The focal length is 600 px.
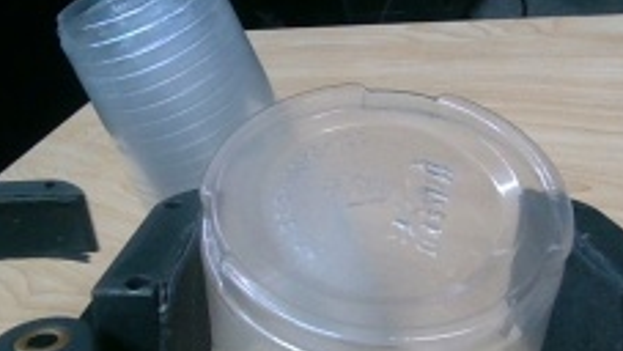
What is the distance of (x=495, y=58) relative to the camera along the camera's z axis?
0.441 m

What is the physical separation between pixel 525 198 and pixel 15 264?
1.414 ft

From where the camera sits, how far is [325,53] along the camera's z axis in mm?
543

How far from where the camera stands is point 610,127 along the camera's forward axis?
0.342m

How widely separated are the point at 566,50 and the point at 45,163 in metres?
0.452

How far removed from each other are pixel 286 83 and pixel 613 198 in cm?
29.6

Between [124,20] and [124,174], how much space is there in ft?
1.113

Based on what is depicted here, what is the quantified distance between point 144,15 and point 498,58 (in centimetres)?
33.2

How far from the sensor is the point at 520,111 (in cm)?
38.1

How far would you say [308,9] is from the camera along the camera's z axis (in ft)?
5.333

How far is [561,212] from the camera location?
84 millimetres

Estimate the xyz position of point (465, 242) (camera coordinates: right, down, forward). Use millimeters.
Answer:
(21, 9, 82)

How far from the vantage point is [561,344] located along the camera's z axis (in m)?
0.086

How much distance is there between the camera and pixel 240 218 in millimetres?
69

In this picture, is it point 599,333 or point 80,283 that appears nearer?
point 599,333

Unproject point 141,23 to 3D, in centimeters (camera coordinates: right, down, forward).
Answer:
(-4.6, -4.1, 16.5)

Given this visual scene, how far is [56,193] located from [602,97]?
321 millimetres

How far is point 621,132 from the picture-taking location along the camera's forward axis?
0.334 metres

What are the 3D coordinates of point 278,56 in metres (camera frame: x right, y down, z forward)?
(-0.031, -0.112, 0.573)
